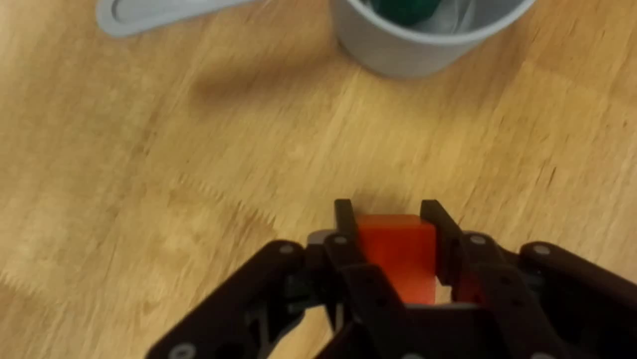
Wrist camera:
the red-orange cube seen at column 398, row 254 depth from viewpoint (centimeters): 14.3
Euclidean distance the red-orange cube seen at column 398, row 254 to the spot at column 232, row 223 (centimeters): 8.5
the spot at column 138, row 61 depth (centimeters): 18.6
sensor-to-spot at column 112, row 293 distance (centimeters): 18.0
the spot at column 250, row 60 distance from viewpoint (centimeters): 18.8
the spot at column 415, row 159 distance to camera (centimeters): 18.7
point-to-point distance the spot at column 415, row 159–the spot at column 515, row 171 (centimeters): 5.2
